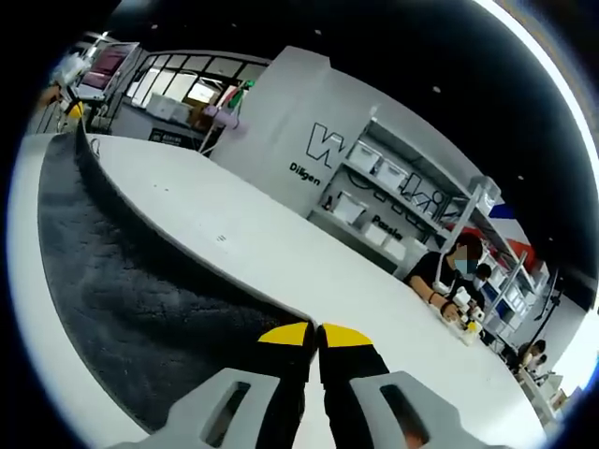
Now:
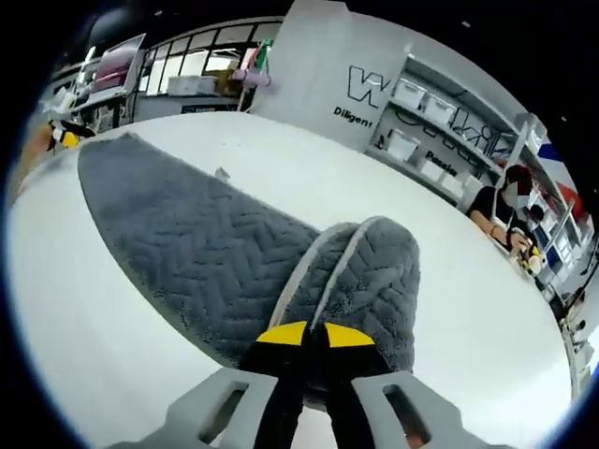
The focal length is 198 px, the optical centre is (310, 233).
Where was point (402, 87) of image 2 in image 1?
[359, 150]
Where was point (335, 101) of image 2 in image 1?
[293, 156]
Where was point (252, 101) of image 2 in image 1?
[217, 140]
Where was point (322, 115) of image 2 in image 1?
[277, 169]
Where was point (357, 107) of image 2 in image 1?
[313, 165]
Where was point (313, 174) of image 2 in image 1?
[221, 231]
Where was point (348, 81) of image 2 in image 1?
[310, 138]
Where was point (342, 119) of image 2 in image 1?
[295, 175]
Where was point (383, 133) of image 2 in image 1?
[332, 194]
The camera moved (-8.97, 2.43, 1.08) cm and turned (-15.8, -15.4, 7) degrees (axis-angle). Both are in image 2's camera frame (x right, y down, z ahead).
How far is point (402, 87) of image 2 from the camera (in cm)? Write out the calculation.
Match in image 1: (359, 150)
Lens distortion: too large to triangulate
Depth by eye ≈ 135.9 cm
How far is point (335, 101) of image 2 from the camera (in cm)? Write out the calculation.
Match in image 1: (293, 156)
Lens distortion: too large to triangulate
Depth by eye ≈ 215.0 cm
